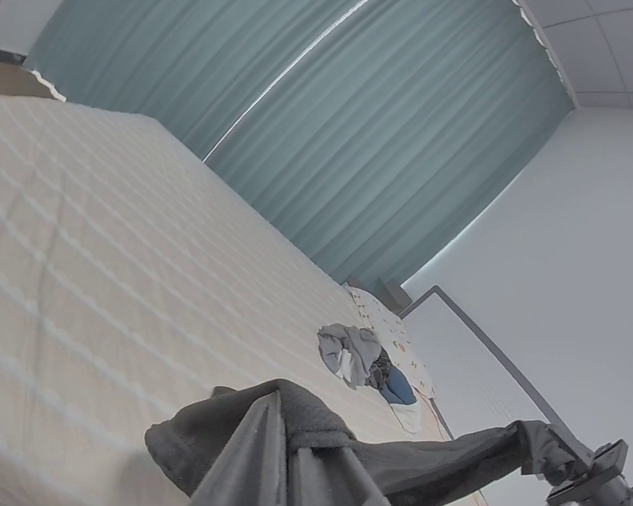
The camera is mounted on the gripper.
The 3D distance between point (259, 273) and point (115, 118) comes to 0.82 metres.
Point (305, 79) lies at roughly 1.58 metres from the camera.
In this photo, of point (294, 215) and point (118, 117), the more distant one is point (294, 215).
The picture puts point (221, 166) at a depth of 1.71 metres.
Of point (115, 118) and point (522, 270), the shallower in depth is point (115, 118).
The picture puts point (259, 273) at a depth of 0.91 metres.
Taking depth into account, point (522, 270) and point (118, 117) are 2.16 metres apart.
